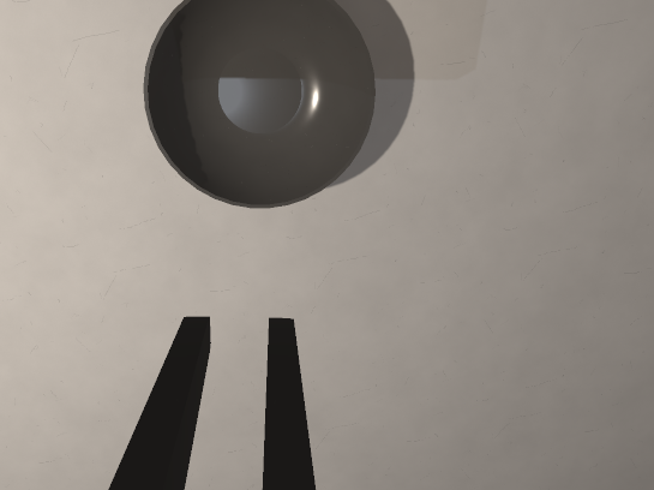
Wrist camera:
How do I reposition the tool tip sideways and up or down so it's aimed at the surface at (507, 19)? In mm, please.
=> 191 mm right and 64 mm up should do it.
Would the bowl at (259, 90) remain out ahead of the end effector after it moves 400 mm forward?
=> nope
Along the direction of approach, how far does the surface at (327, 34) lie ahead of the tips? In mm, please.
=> Around 288 mm to go.
